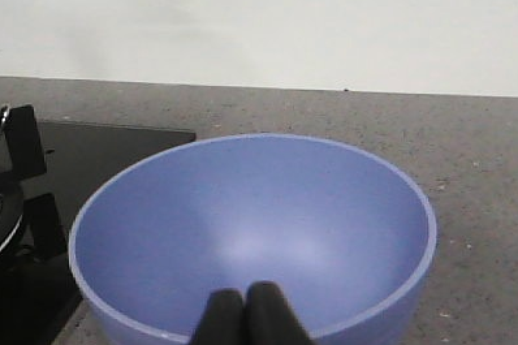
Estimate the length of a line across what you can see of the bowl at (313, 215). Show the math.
True size ≈ 13.5 cm
Edges: (69, 261), (432, 254)
Size in the image = √((432 - 69)² + (261 - 254)²) = 363 px
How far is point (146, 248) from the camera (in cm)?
30.9
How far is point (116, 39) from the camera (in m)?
0.586
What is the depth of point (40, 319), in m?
0.320
